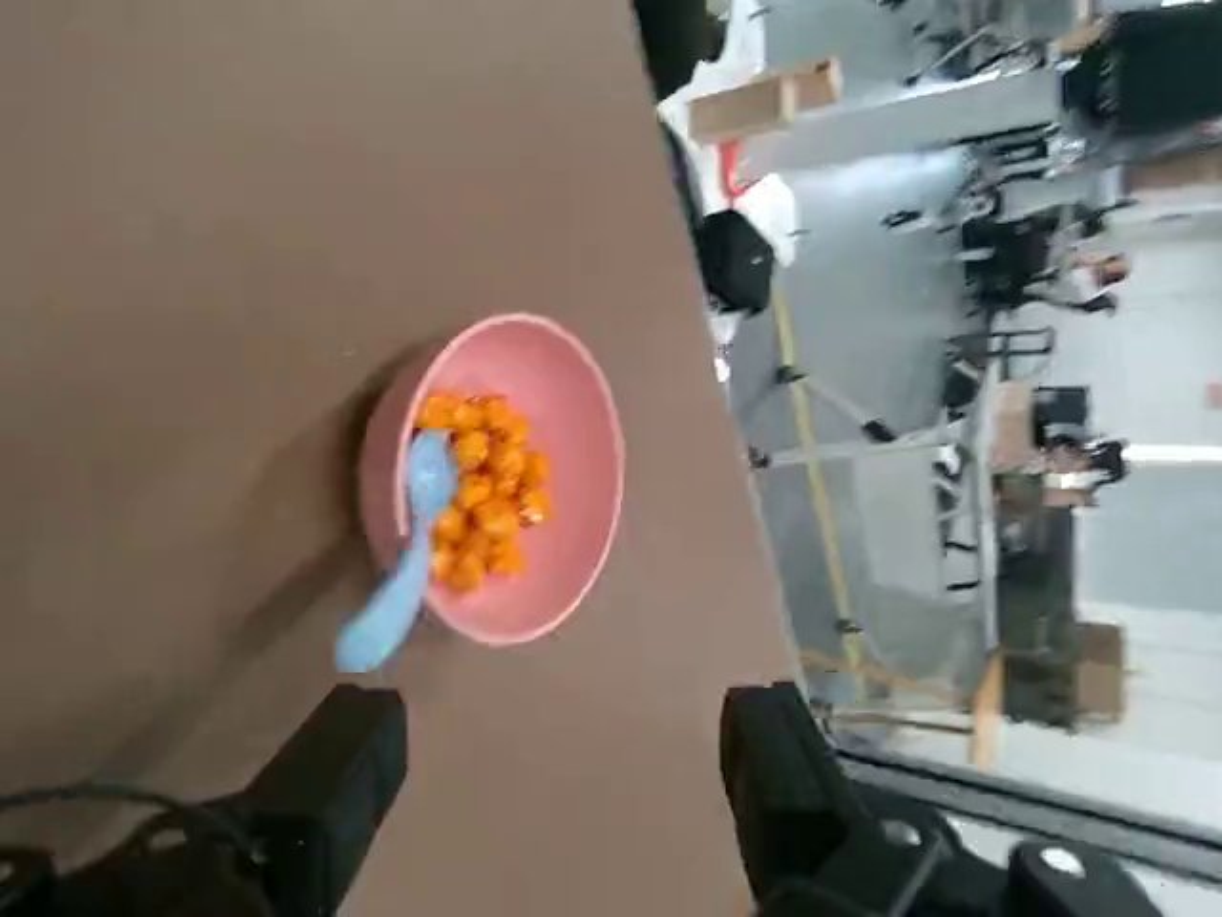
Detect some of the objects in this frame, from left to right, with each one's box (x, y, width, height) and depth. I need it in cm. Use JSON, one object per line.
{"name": "blue spoon", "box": [336, 432, 122, 240], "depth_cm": 23.4}
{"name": "pink bowl", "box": [361, 313, 263, 333], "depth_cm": 33.4}
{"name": "orange ball", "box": [416, 394, 46, 36], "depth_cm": 30.1}
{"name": "orange ball", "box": [430, 544, 26, 39], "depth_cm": 31.0}
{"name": "orange ball", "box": [433, 506, 35, 38], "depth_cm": 31.4}
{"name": "orange ball", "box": [445, 552, 42, 40], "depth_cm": 31.7}
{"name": "orange ball", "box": [451, 430, 40, 42], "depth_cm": 31.6}
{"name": "orange ball", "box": [453, 401, 32, 31], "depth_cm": 31.5}
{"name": "orange ball", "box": [454, 472, 39, 38], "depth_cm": 32.3}
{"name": "orange ball", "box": [460, 531, 35, 33], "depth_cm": 32.4}
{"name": "orange ball", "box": [474, 499, 45, 42], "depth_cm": 32.7}
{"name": "orange ball", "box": [479, 395, 35, 37], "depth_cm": 32.8}
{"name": "orange ball", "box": [487, 541, 38, 36], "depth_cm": 33.4}
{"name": "orange ball", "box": [487, 441, 38, 37], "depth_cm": 33.2}
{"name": "orange ball", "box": [496, 411, 33, 36], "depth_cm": 34.1}
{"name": "orange ball", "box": [519, 489, 33, 36], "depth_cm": 34.8}
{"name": "orange ball", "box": [521, 451, 29, 38], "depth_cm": 34.7}
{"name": "cardboard box", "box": [689, 59, 153, 86], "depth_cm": 179.6}
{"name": "cardboard box", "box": [991, 380, 48, 92], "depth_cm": 230.1}

